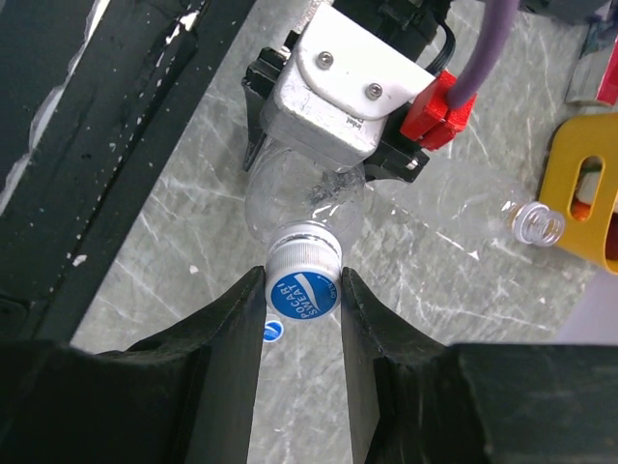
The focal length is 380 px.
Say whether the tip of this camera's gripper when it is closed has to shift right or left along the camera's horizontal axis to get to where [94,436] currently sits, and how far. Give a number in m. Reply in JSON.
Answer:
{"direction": "left", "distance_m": 0.020}

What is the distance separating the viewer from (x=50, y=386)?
0.04m

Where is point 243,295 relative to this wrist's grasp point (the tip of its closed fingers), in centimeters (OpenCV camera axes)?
(-1.6, 0.1, -3.9)

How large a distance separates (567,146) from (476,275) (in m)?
0.21

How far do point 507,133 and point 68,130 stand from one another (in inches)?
19.67

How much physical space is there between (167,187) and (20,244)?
0.13 m

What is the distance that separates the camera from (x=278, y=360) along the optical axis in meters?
0.47

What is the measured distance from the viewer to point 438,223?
0.50 metres

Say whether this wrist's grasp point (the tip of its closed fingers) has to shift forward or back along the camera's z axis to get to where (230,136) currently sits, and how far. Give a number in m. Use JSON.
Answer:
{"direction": "forward", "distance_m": 0.224}

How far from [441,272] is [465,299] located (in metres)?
0.07

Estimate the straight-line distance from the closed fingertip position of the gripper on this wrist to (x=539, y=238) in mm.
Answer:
218

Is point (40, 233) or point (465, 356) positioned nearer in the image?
point (465, 356)

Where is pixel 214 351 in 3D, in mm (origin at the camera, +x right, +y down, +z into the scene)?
(-21, 25, 77)

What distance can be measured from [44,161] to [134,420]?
0.35 metres

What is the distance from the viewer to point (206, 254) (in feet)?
1.31

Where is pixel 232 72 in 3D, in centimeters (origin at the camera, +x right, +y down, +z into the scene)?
(-7.9, -14.9, 35.7)

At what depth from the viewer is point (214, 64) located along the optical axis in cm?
35.3

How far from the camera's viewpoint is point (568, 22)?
1.571 feet

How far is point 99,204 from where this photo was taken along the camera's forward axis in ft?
1.15

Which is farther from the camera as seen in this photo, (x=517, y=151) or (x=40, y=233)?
(x=517, y=151)

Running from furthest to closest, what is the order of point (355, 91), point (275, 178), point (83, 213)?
1. point (83, 213)
2. point (275, 178)
3. point (355, 91)

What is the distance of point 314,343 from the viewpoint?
486 millimetres

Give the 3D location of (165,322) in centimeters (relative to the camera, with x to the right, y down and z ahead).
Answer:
(-16.1, 9.9, 40.5)

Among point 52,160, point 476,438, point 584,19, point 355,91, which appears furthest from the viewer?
point 584,19

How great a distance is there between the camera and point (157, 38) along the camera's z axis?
326mm

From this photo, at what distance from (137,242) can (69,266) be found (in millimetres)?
65

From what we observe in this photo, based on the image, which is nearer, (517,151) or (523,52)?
(523,52)
